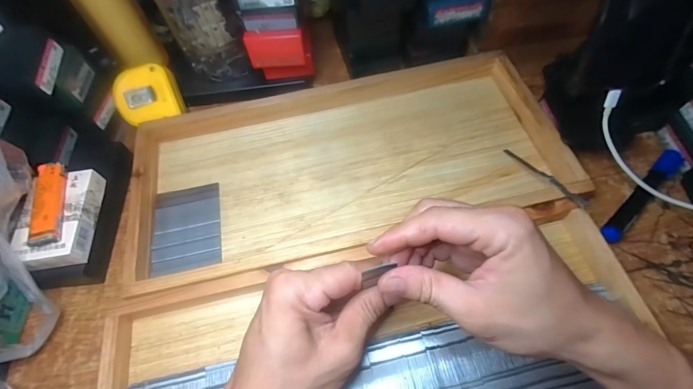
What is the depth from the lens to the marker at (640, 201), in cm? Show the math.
Opposite edges: (679, 151), (604, 239)
Physical size across the line of sight ≈ 11.0 cm
Apparent size = √((679 − 604)² + (239 − 151)²) = 116 px
Focal length ≈ 350 px
Depth = focal length × physical size / apparent size = 350 × 11.0 / 116 = 33.2 cm
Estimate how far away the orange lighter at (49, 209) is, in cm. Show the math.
Opposite edges: (51, 163), (43, 244)
Physical size across the line of sight ≈ 7.3 cm
Apparent size = √((51 − 43)² + (244 − 163)²) = 81 px
Depth = focal length × physical size / apparent size = 350 × 7.3 / 81 = 31.5 cm
